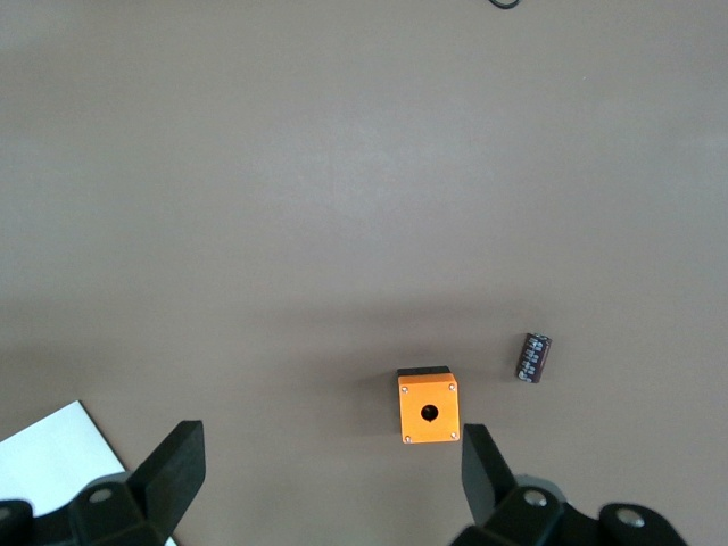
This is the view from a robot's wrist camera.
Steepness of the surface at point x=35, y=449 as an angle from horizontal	84°
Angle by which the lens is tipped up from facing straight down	7°
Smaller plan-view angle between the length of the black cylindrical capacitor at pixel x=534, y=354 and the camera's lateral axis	74°
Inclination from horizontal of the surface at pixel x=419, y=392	6°
